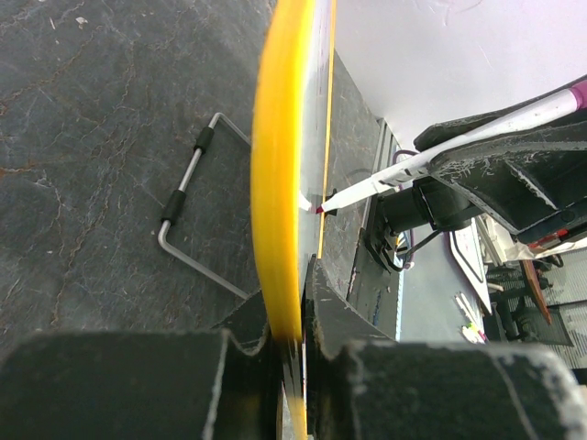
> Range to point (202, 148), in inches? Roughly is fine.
about 12 inches
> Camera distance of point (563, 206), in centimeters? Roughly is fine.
about 19 centimeters
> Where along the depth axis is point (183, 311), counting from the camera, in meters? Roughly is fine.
about 0.24 meters
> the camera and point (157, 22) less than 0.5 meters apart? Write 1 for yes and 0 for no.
1
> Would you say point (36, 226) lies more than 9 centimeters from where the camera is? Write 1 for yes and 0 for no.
1
